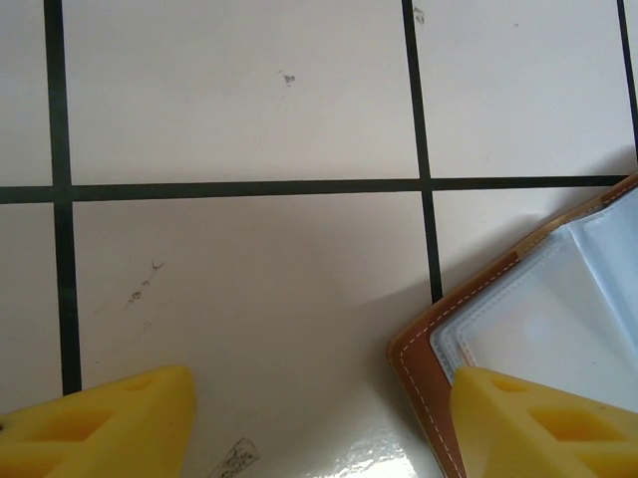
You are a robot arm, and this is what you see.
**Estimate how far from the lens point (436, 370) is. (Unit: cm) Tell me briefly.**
10.5 cm from the camera.

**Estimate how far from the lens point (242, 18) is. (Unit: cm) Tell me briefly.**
10.9 cm from the camera.

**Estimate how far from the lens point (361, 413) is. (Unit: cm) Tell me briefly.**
11.1 cm from the camera.

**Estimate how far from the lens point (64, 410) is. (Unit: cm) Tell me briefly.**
7.0 cm from the camera.

